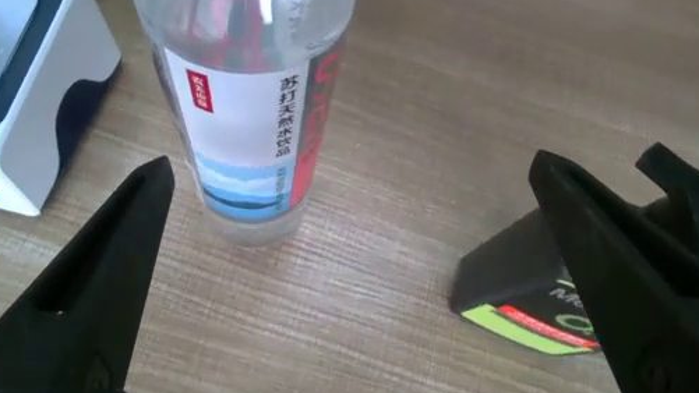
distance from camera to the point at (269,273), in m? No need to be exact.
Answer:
0.24 m
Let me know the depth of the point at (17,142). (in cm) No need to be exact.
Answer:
19 cm
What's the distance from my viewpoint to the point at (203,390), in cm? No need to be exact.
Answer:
21 cm
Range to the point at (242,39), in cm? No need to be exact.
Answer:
10 cm
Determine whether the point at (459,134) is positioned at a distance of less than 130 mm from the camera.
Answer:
nope
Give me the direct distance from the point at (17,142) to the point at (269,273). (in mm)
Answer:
131 mm
